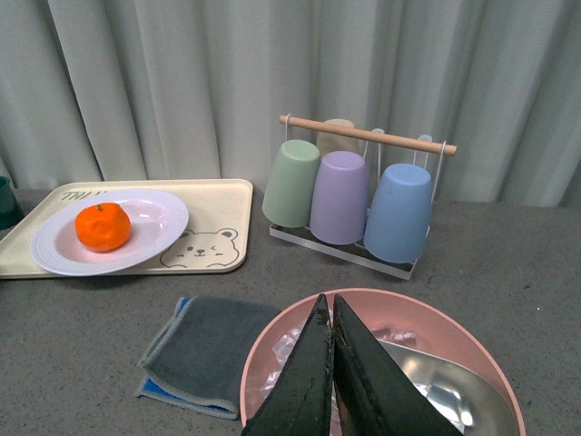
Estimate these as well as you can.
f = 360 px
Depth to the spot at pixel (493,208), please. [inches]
26.6 inches
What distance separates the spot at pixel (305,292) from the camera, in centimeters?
49.0 centimeters
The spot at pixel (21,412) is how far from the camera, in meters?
0.351 meters
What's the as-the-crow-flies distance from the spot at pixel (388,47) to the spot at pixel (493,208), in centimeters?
35.2 centimeters
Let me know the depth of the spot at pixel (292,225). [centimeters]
52.6 centimeters
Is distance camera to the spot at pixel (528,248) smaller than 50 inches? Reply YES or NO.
YES
